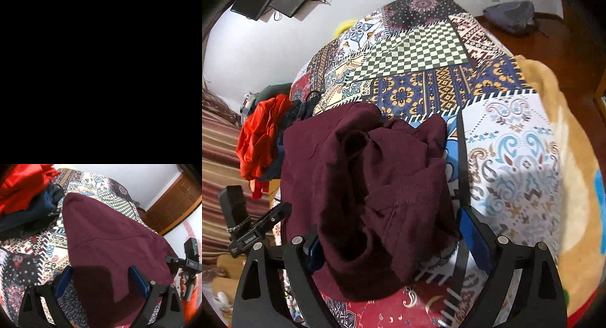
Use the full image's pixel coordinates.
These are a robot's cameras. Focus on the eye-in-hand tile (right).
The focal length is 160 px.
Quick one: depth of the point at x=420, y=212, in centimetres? 9.0 centimetres
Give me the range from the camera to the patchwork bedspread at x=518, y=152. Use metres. 0.104 metres
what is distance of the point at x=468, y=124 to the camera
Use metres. 0.143 metres
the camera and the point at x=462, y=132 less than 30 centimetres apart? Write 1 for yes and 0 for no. 1
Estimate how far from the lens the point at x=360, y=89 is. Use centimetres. 27.9 centimetres
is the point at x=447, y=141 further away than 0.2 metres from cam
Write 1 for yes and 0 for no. 0
